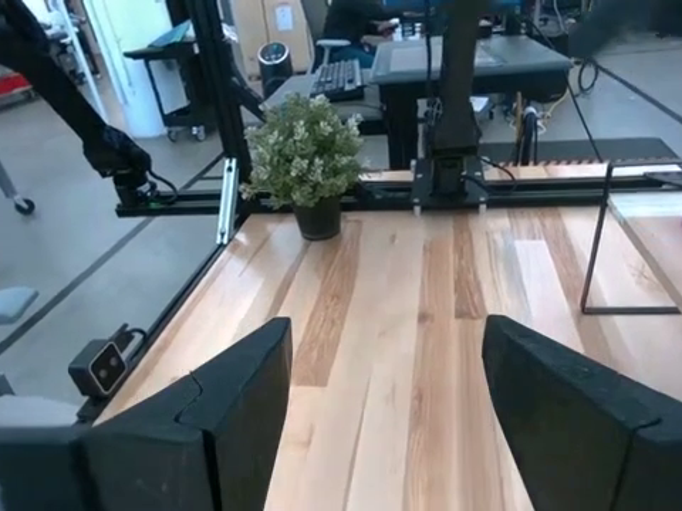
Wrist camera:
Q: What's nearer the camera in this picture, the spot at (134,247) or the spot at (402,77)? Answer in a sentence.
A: That would be the spot at (402,77).
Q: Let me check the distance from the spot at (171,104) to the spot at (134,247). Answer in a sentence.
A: My estimate is 222.5 cm.
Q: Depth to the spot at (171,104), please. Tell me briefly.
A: Close to 443.1 cm.
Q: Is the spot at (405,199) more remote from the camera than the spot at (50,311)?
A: no
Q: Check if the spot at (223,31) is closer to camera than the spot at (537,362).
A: no
